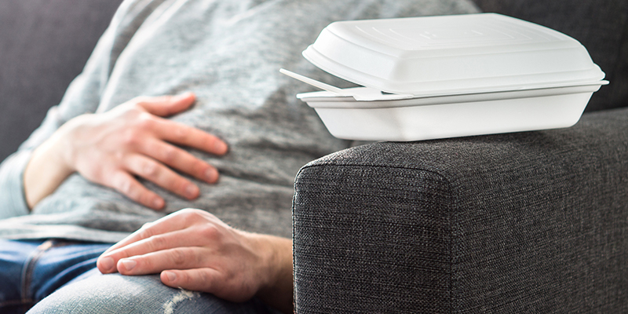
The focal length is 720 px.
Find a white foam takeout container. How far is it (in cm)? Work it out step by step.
Location: (450, 77)
Opposite edges: (285, 72), (603, 77)
Apparent size = sqrt((603 - 285)^2 + (77 - 72)^2) = 318 px
Physical size: about 24.5 cm
Depth = focal length * physical size / apparent size = 720 * 24.5 / 318 = 55.5 cm
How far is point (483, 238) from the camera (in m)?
0.501
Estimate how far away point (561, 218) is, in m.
0.544
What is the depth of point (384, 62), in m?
0.534
